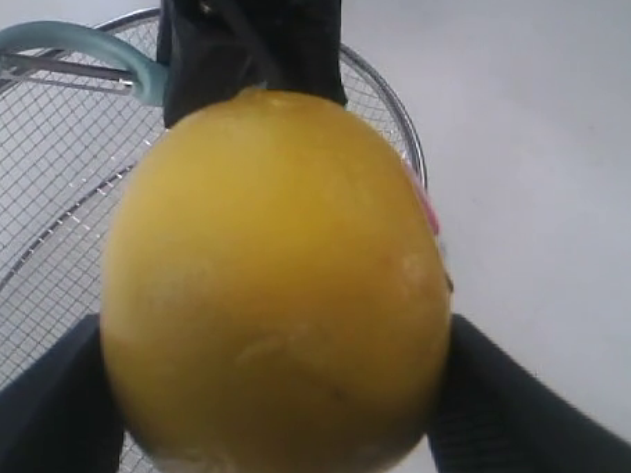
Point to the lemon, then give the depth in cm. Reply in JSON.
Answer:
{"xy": [273, 296], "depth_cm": 9.0}

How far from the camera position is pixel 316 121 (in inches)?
4.10

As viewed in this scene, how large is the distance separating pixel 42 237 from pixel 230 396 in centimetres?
26.3

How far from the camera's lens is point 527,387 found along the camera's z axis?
3.74 inches

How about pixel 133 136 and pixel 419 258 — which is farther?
pixel 133 136

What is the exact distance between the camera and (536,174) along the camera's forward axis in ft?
1.32

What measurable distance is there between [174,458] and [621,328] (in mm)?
319

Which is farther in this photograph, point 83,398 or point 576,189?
point 576,189

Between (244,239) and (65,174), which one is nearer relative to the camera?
(244,239)

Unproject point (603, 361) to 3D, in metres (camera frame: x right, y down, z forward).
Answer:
(0.140, 0.060, 0.354)

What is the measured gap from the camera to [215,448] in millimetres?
93

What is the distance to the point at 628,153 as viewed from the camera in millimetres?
419

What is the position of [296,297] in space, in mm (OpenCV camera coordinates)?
(-3, 8, 90)

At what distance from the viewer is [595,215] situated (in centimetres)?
39.5

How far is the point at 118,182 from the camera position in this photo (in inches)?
13.58

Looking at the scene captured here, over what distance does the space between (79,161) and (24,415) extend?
274 millimetres

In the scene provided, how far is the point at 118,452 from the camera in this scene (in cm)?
11.7
